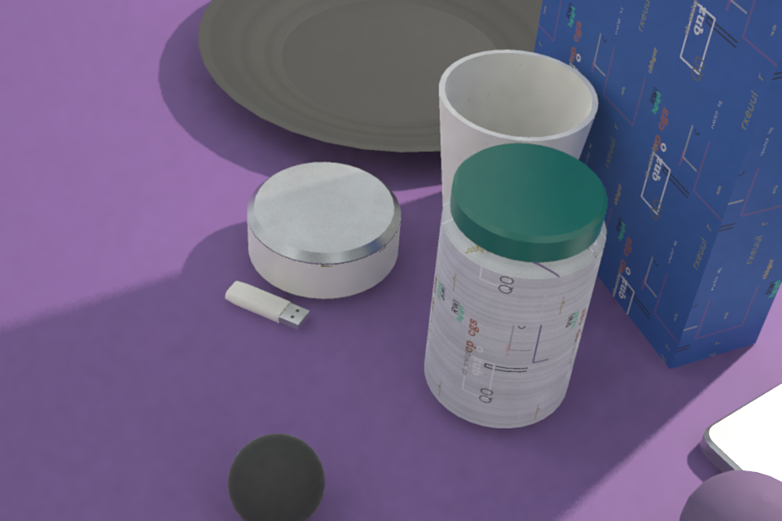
the plate seen at (354, 61) range from camera ... 75.7 centimetres
the ball seen at (276, 479) range from camera ... 45.5 centimetres
the USB stick seen at (267, 304) range from camera ... 57.4 centimetres
the can seen at (323, 230) range from camera ... 57.9 centimetres
the surface at (211, 88) range from camera ... 73.0 centimetres
the surface at (769, 488) range from camera ... 44.6 centimetres
spatial distance the surface at (748, 402) to the ball seen at (276, 479) ... 24.3 centimetres
